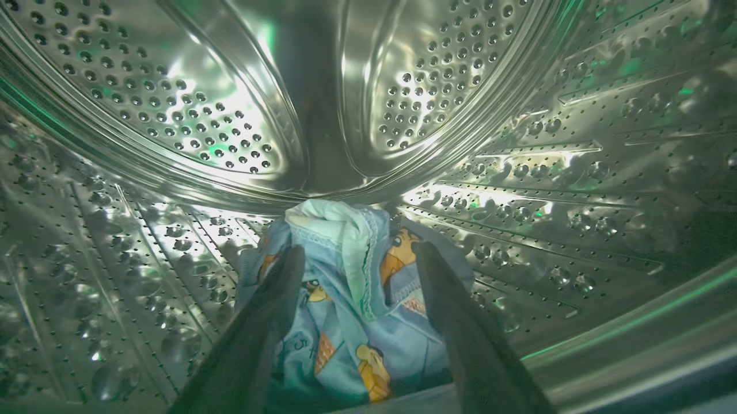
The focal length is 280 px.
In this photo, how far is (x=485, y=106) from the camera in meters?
0.259

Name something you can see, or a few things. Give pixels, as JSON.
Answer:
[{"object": "drum", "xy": [173, 115]}]
